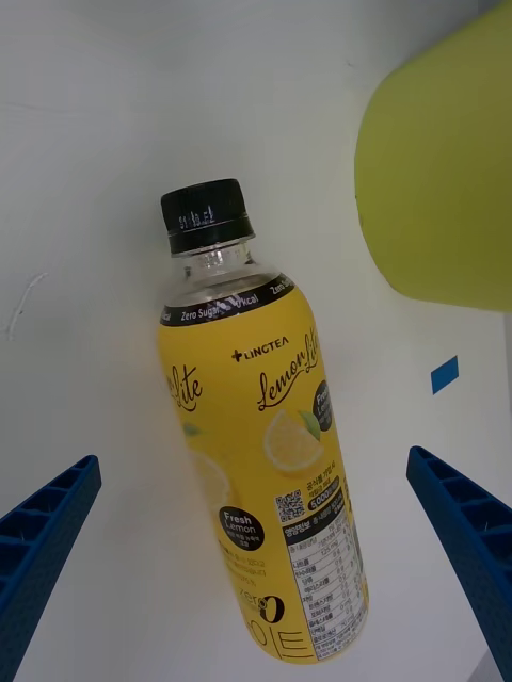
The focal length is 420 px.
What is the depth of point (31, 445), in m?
0.159
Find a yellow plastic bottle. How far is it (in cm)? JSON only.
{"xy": [261, 447], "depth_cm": 15.0}
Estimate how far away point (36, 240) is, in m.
0.153
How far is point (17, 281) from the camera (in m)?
0.151
